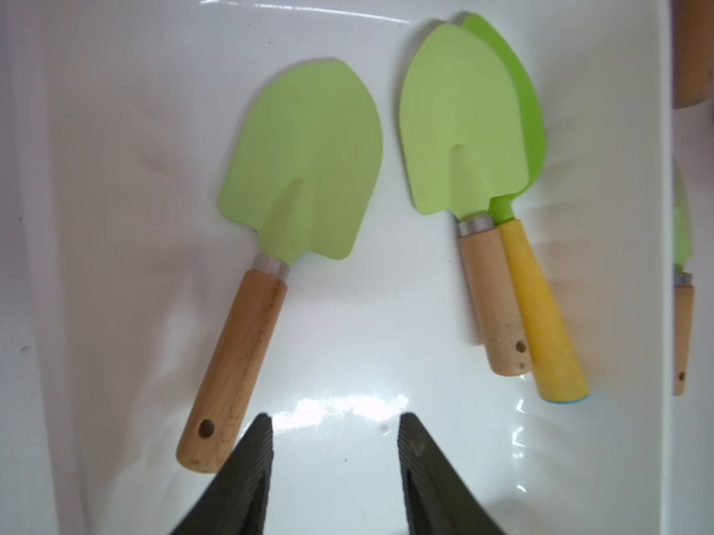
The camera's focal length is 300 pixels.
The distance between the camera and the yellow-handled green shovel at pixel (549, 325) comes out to 178 mm.
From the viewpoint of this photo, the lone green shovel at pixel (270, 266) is 141 mm away.
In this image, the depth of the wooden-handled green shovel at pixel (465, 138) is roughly 181 mm.
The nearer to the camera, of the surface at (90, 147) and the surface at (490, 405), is the surface at (90, 147).
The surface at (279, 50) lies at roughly 149 mm from the camera.
